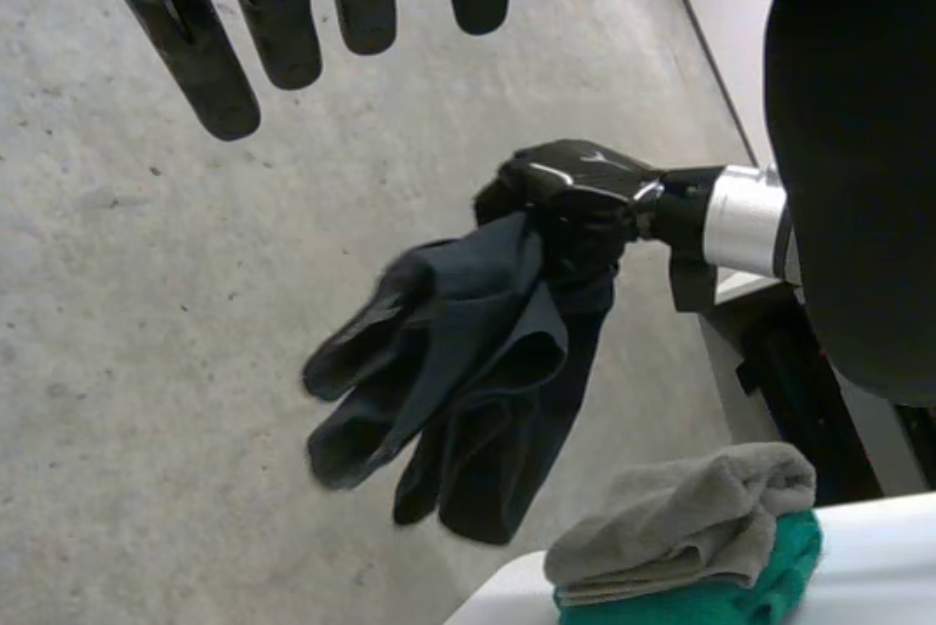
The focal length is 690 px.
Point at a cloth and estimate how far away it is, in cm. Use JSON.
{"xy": [681, 523], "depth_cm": 55.0}
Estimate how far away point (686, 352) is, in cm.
160.3
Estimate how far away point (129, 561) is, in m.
0.581
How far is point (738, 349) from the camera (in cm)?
187.7
